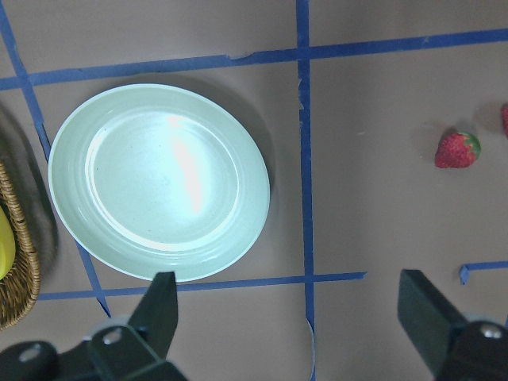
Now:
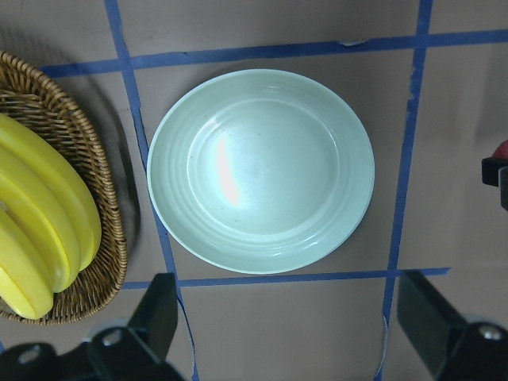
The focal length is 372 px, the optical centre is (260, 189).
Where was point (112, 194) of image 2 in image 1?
[15, 207]
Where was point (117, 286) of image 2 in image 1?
[32, 296]
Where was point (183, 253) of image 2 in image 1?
[103, 263]
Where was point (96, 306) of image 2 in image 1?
[15, 317]
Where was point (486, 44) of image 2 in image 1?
[367, 54]
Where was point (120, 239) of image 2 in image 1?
[29, 250]
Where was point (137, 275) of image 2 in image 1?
[60, 286]
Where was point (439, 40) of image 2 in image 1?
[320, 53]
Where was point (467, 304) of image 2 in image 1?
[389, 308]
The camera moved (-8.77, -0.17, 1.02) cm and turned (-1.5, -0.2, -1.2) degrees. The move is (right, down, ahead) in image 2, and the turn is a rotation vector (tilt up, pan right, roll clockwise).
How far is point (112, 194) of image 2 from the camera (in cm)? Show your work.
Same point in image 1: (15, 207)
Lens distortion: small
Without the rotation = (15, 207) rotated by (1.5, 0.2, 1.2) degrees = (17, 192)
Shift in x = 17 − 112 = -95 px
Pixels from centre = 17 − 260 = -243 px
Depth = (focal length × move right − pixels from centre × move ahead) ÷ shift = (372 × (-8.77) − (-243) × 1.02) ÷ (-95) = (-3262.44 − (-247.86)) ÷ (-95) = -3014.58 ÷ (-95) = 31.7 cm
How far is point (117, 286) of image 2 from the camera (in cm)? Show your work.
Same point in image 1: (32, 296)
Lens distortion: small
Without the rotation = (32, 296) rotated by (1.5, 0.2, 1.2) degrees = (33, 281)
Shift in x = 33 − 117 = -84 px
Pixels from centre = 33 − 260 = -227 px
Depth = (focal length × move right − pixels from centre × move ahead) ÷ shift = (372 × (-8.77) − (-227) × 1.02) ÷ (-84) = (-3262.44 − (-231.54)) ÷ (-84) = -3030.9 ÷ (-84) = 36.1 cm
